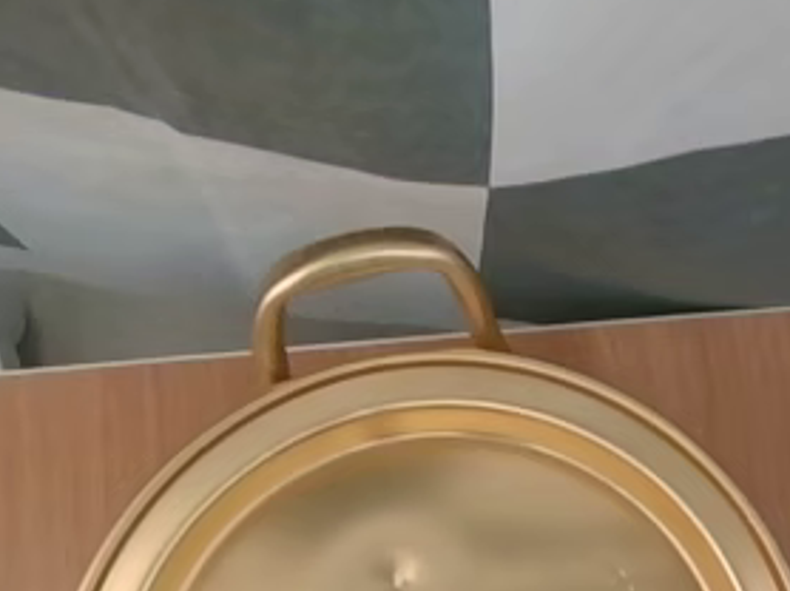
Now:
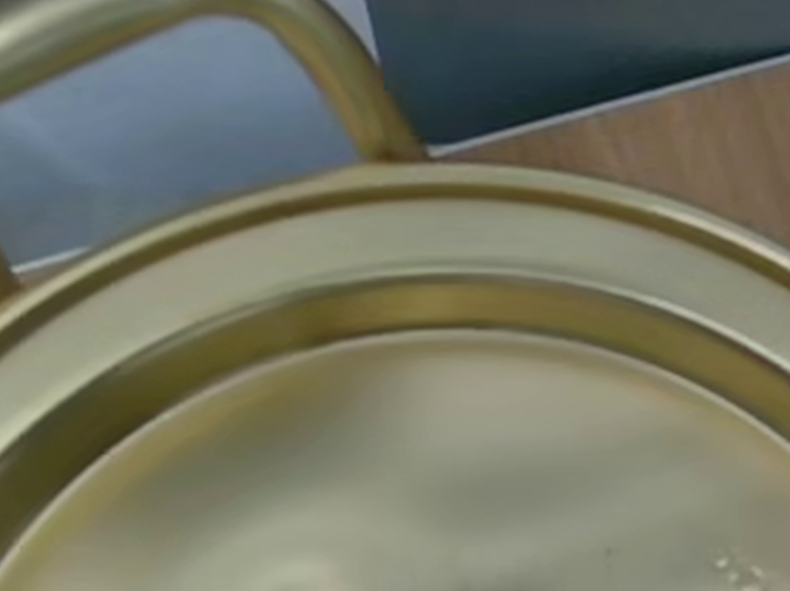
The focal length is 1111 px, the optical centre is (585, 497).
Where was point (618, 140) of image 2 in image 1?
[614, 343]
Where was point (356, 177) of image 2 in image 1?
[472, 355]
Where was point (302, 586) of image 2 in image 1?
[398, 551]
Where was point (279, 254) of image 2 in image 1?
[423, 378]
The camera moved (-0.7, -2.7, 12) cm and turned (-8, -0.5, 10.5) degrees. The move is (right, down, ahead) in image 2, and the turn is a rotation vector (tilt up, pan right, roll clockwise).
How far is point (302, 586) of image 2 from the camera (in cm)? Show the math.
Match in image 1: (398, 551)
Lens distortion: small
Corrected for the turn = (398, 551) rotated by (8, 0.5, -10.5) degrees = (407, 429)
Disparity in y = 429 - 586 = -157 px
Pixels from centre = 429 - 497 = -68 px
Depth = (focal length * move down - pixels from centre * move ahead) / disparity = (1111 * (-2.7) - (-68) * 12) / (-157) = (-2999.7 - (-816)) / (-157) = -2183.7 / (-157) = 13.9 cm
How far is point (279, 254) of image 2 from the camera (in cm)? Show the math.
Match in image 1: (423, 378)
Lens distortion: small
Corrected for the turn = (423, 378) rotated by (8, 0.5, -10.5) degrees = (395, 251)
Disparity in x = 395 - 279 = 116 px
Pixels from centre = 395 - 585 = -190 px
Depth = (focal length * move right - pixels from centre * move ahead) / disparity = (1111 * (-0.7) - (-190) * 12) / 116 = (-777.7 - (-2280)) / 116 = 1502.3 / 116 = 13.0 cm
